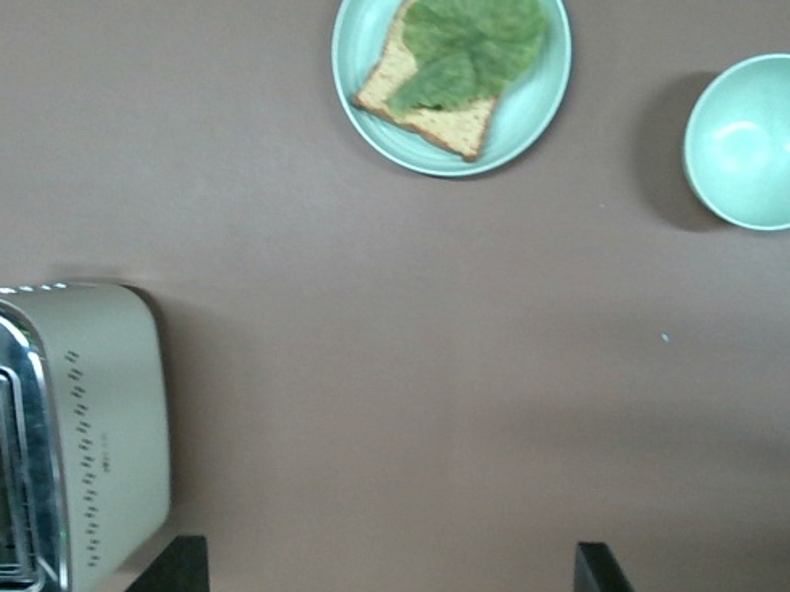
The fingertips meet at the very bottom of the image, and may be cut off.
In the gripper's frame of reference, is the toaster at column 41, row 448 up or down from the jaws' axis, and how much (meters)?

0.036 m down

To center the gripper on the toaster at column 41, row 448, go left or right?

left

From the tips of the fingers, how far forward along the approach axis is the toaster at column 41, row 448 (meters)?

0.264 m

